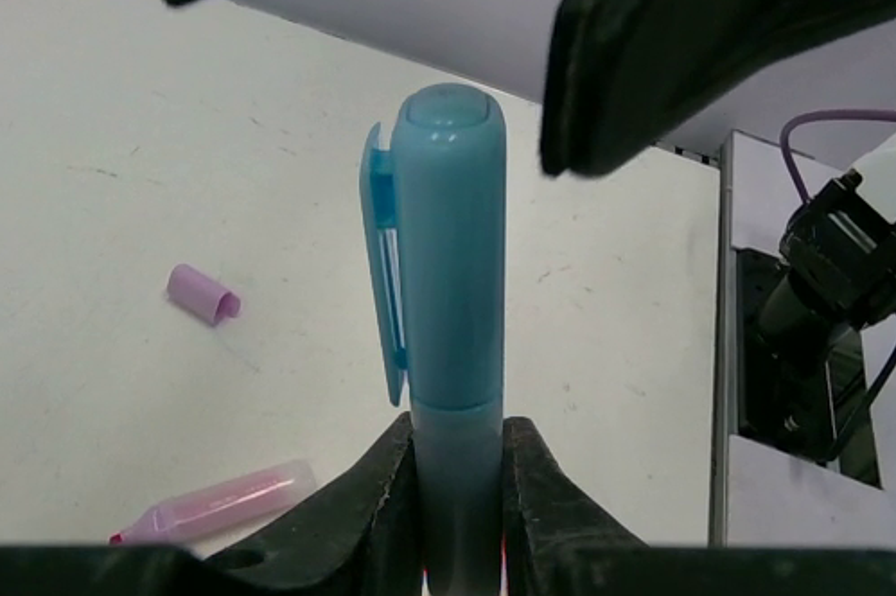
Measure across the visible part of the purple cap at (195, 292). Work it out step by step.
Actual size: about 4.7 cm
Opposite edges: (170, 277), (236, 317)
Size in pixels = sqrt((236 - 170)^2 + (317 - 277)^2) = 77 px
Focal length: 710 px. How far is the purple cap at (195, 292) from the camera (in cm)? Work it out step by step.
Depth = focal length * actual size / size in pixels = 710 * 4.7 / 77 = 43.3 cm
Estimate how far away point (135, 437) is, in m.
0.39
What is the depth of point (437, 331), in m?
0.09
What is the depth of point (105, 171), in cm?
50.4
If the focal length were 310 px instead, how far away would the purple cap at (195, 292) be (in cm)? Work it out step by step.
Depth = focal length * actual size / size in pixels = 310 * 4.7 / 77 = 18.9 cm
